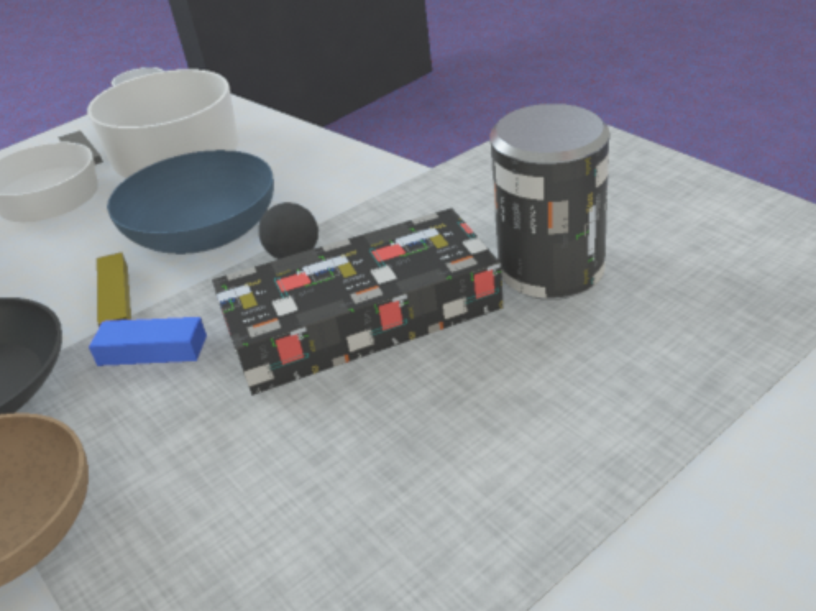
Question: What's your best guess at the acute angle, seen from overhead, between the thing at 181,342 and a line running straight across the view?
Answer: around 4 deg

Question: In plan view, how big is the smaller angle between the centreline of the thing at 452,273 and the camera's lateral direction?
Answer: around 21 deg

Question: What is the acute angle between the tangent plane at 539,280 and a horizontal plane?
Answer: around 90 deg

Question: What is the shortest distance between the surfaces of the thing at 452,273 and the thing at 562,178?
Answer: around 11 mm

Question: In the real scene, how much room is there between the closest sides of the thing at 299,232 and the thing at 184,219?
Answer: around 20 mm

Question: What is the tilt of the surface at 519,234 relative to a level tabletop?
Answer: around 90 deg

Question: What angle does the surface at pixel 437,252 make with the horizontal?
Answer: around 0 deg

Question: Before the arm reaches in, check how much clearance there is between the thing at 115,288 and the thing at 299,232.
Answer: around 96 mm

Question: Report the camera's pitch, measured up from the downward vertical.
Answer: around 52 deg

